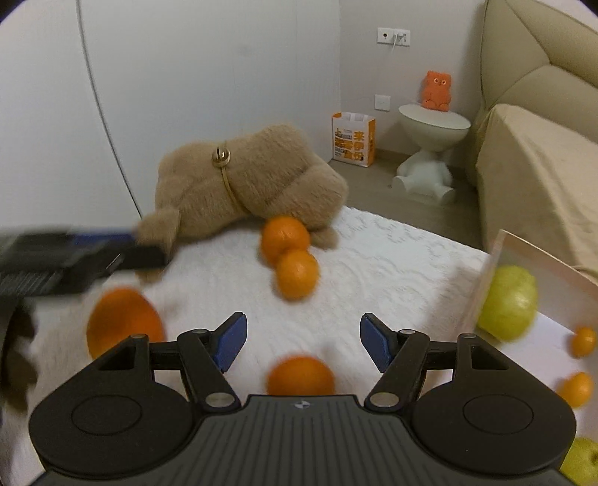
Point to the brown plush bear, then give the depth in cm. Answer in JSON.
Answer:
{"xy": [247, 180], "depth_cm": 26.1}

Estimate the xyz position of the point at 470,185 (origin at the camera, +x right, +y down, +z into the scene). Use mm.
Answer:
(956, -394, 1367)

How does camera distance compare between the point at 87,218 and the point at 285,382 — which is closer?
the point at 285,382

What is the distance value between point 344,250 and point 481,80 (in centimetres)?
135.6

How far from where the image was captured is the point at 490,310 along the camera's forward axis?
0.618ft

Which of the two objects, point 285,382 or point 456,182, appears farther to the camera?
point 456,182

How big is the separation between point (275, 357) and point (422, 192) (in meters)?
1.372

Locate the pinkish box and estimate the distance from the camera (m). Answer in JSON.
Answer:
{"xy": [523, 258], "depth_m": 0.204}

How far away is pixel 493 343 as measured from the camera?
0.660 feet

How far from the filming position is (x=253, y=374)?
0.682 feet

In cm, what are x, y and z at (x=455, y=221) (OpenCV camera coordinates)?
(73.1, -15.7, 120.4)

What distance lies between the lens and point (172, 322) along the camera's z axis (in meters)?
0.245

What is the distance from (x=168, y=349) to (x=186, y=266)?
0.233m

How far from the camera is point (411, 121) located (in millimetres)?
1122

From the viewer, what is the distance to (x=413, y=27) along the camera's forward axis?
106.7 centimetres

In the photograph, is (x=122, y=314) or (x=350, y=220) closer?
(x=122, y=314)

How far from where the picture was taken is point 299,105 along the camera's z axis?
1171 mm

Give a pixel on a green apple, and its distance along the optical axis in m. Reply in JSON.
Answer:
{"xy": [508, 308], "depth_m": 0.177}

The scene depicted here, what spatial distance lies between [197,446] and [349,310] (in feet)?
0.702

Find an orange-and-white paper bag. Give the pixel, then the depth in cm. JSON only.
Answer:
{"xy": [352, 139], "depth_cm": 152.2}

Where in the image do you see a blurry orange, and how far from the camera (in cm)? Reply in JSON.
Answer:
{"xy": [301, 376], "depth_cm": 17.0}

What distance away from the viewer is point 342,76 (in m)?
1.485
